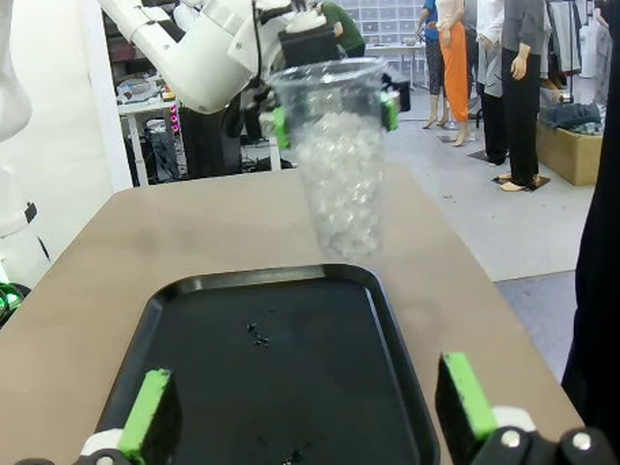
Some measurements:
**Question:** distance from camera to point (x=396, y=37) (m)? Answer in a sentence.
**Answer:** Its depth is about 5.610 metres.

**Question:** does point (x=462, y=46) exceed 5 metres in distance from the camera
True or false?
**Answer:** False.

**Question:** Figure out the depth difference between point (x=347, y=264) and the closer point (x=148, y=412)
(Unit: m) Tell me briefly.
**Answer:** About 0.421 metres further away.

